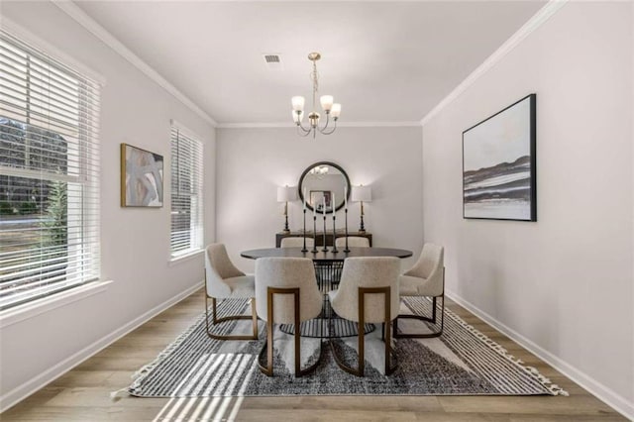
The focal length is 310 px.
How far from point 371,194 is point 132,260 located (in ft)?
11.6

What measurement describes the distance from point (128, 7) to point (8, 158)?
4.29ft

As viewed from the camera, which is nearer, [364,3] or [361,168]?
[364,3]

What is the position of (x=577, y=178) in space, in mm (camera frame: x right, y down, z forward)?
(1728, -214, 2047)

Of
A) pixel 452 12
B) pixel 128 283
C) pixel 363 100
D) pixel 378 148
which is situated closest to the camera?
pixel 452 12

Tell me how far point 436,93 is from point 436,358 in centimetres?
309

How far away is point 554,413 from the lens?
175cm

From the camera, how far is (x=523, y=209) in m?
2.54

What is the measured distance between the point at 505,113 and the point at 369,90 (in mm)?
1580

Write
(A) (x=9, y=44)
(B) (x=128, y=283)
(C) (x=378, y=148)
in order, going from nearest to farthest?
(A) (x=9, y=44)
(B) (x=128, y=283)
(C) (x=378, y=148)

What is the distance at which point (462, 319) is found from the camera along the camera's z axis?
3.25 m

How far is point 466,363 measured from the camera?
2309 mm

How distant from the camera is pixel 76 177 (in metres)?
2.34

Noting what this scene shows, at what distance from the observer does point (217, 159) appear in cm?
521

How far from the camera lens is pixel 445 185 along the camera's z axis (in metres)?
4.25

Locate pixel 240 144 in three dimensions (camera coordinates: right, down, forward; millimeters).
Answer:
(-1300, -1132, 5215)

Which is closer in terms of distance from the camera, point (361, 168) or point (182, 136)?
point (182, 136)

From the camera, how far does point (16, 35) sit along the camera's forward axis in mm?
1853

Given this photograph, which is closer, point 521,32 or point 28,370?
point 28,370

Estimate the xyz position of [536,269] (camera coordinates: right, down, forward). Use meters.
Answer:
(1.75, 0.47, 2.46)

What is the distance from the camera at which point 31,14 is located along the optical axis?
6.37ft

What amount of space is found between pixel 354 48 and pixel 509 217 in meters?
2.05

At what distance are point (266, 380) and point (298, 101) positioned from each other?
224cm
